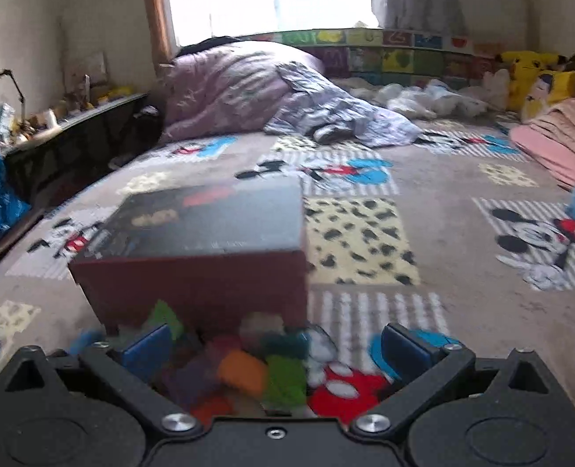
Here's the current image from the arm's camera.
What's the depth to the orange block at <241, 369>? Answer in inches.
Roughly 11.7 inches from the viewpoint.
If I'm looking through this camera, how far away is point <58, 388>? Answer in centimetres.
Close to 5.7 centimetres.
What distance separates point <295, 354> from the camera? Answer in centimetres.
About 30.3 centimetres from the camera.
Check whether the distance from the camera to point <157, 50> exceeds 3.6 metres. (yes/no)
No.
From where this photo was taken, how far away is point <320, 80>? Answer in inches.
49.1 inches, roughly.
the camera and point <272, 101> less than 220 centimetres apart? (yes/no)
Yes.
